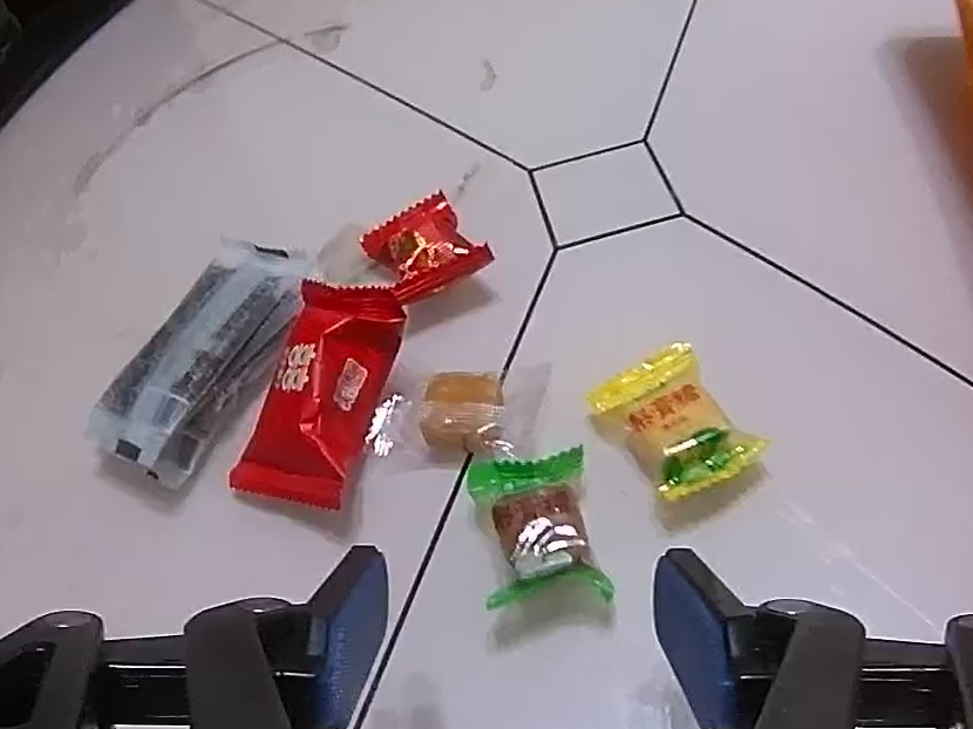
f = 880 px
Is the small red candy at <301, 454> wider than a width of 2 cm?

Yes

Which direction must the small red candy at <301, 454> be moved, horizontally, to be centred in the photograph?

Right

